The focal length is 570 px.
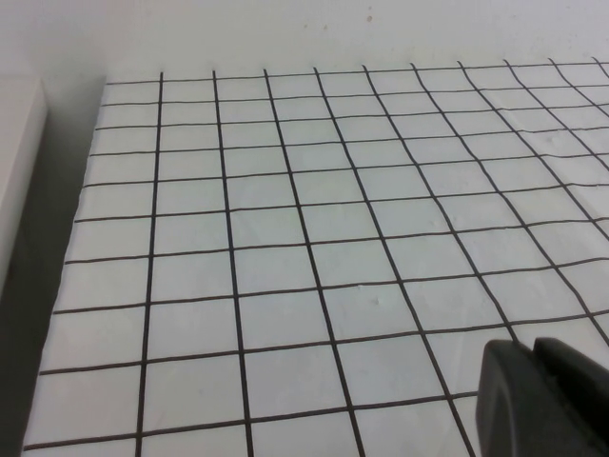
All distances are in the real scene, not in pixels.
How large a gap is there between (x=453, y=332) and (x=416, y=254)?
2.76 inches

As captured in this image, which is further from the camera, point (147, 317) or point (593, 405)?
point (147, 317)

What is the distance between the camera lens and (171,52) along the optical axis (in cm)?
59.8

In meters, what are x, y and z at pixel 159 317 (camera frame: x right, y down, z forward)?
(-0.086, 0.049, 0.350)

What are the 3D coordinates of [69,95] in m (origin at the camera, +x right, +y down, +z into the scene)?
(-0.245, -0.149, 0.615)

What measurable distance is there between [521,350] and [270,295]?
27.0 centimetres

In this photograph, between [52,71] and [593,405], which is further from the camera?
[52,71]

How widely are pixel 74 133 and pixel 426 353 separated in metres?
0.482

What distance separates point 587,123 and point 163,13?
0.428 metres

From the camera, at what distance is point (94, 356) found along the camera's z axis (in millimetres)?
326

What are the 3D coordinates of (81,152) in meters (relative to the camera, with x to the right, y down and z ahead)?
(-0.250, -0.095, 0.658)

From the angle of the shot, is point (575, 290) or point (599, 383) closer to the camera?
point (599, 383)

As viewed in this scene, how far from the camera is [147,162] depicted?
479 millimetres

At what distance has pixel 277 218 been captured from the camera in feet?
1.405

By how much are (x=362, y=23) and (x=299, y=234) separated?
0.991 ft

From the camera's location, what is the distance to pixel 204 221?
422mm

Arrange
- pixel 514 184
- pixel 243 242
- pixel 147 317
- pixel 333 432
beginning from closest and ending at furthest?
pixel 333 432 → pixel 147 317 → pixel 243 242 → pixel 514 184

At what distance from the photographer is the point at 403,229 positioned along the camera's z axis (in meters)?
0.422

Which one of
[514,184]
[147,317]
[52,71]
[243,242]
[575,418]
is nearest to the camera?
[575,418]

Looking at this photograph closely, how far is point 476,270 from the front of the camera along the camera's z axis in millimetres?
393

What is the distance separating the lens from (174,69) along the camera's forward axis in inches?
24.02

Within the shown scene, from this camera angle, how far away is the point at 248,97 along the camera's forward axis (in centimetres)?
57.5

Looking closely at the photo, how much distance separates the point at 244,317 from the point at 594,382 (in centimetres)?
27.5
